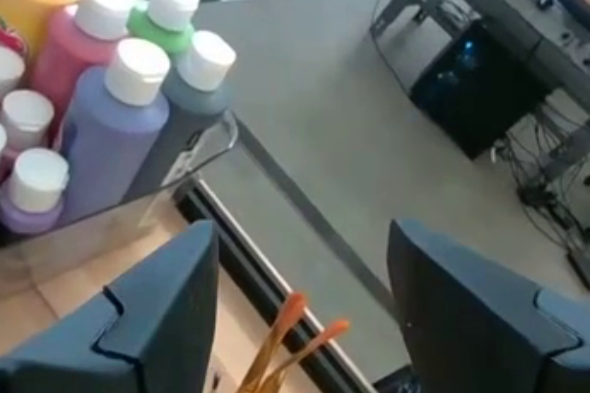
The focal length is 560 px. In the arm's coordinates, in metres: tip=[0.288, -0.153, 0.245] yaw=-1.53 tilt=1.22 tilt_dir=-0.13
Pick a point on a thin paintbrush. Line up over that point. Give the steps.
Thin paintbrush: pixel (291, 311)
Going straight down, the gripper lands: below the image
Offset right in the image ~ 0.053 m
Offset up in the image ~ 0.058 m
Image right, in the arm's axes = (cos(yaw), sin(yaw)) = (cos(-1.53), sin(-1.53)) = (0.041, -0.999)
Image up, in the arm's axes = (-sin(yaw), cos(yaw)) = (0.999, 0.041)
Move = offset right * image right + offset up * image up = 0.053 * (0.041, -0.999) + 0.058 * (0.999, 0.041) = (0.060, -0.051) m
New position = tip + move = (0.288, -0.153) + (0.060, -0.051) = (0.348, -0.204) m
Length of the move = sqrt(0.060**2 + (-0.051)**2) = 0.079 m
Lined up before the move (within 0.02 m)? 0.079 >= 0.02, so no
